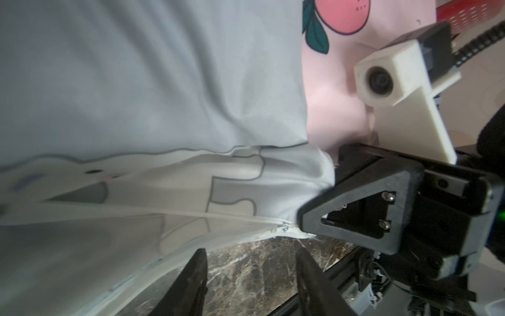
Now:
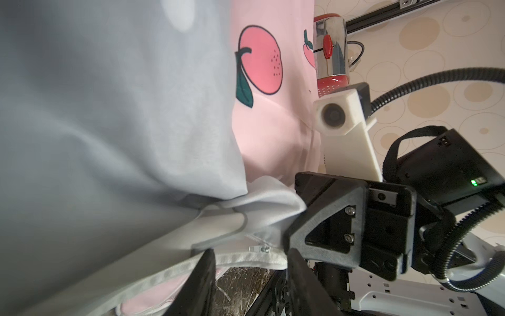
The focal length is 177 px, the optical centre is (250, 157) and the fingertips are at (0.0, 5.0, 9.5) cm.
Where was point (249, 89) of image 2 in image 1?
[324, 33]
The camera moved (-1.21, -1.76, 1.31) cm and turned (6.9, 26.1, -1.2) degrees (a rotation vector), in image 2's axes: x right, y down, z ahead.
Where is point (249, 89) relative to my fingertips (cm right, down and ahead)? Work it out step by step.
In image 1: (324, 33)
Lens distortion: small, but non-square pixels can throw off triangulation
Depth ≈ 12.7 cm
Right of the camera ≈ -0.1 cm
Down from the camera ≈ -4.6 cm
Offset = (right, down, depth) − fingertips = (-0.1, -4.6, 12.7) − (0.0, 5.0, 9.5) = (-0.1, -9.6, 3.2) cm
Between the fingers? no
